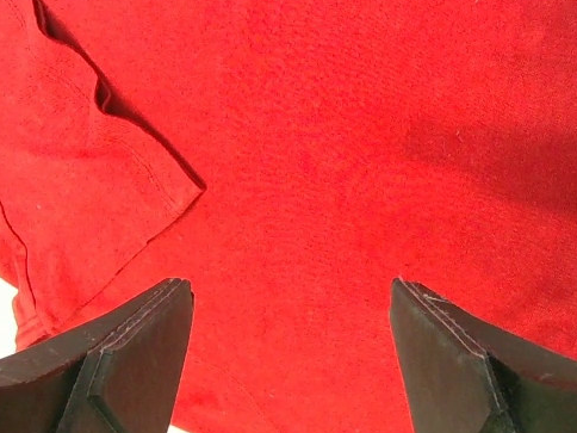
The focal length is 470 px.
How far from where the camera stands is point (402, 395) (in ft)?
0.80

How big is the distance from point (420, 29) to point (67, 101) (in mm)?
201

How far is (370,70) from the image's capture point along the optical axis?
0.614 ft

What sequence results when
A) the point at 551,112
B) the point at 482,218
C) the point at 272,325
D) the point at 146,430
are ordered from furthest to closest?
the point at 272,325 → the point at 482,218 → the point at 551,112 → the point at 146,430

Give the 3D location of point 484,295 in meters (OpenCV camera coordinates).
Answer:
(0.085, 0.034, 0.202)

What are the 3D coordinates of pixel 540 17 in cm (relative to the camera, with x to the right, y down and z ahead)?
(8.5, -6.7, 15.4)

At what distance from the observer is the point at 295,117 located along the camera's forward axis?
210 millimetres

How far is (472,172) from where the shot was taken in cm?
18.4

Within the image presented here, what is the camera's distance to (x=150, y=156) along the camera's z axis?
0.841ft

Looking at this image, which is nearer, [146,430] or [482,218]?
[146,430]

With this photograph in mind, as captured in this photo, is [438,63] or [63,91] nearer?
[438,63]

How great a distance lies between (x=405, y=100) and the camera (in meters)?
0.18

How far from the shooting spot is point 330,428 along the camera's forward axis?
0.28 m

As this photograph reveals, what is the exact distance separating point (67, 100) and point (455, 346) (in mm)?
255

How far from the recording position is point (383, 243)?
215 millimetres

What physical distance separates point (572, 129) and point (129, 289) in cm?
26.5

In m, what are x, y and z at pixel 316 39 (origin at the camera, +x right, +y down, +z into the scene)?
(0.012, -0.073, 0.192)

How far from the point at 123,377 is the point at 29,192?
0.889 ft

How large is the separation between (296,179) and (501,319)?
11.0 centimetres

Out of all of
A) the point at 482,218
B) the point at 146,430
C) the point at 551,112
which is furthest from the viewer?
the point at 482,218

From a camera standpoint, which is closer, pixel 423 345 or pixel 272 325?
pixel 423 345

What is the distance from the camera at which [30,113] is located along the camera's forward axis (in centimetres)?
28.8

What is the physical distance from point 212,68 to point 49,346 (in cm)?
16.0
